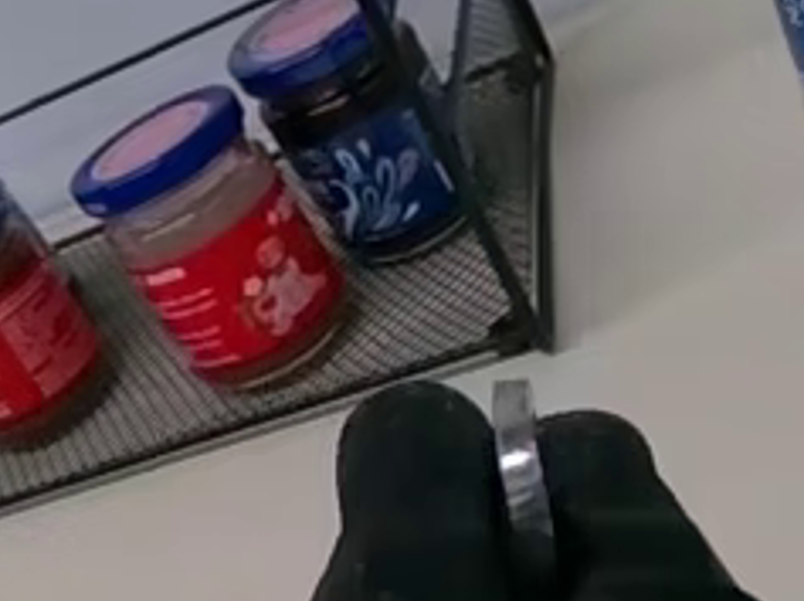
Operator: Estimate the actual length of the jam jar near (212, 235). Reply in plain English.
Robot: 9.1 cm.
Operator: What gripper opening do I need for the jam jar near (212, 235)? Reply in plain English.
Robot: It's about 5.4 cm across.
